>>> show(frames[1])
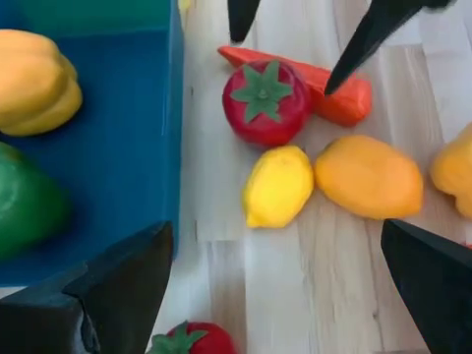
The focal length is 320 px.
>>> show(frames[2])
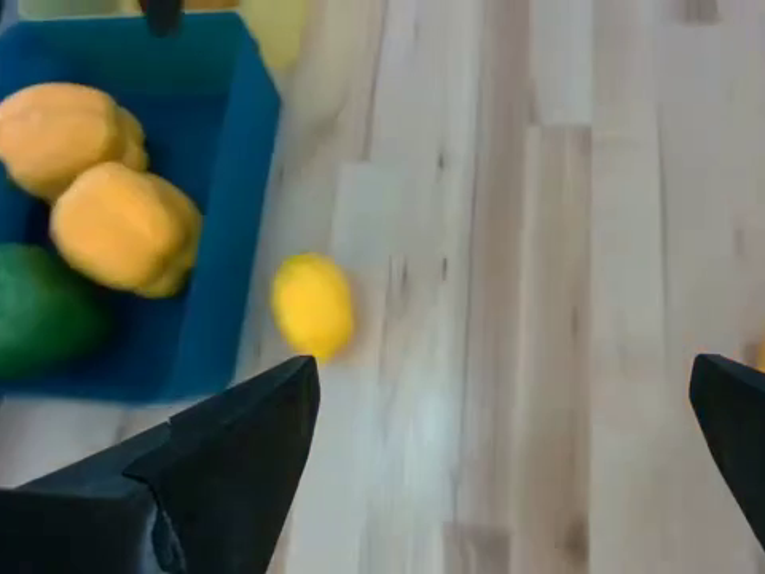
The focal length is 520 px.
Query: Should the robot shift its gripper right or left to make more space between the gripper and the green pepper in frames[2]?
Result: right
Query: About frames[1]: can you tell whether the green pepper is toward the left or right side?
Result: left
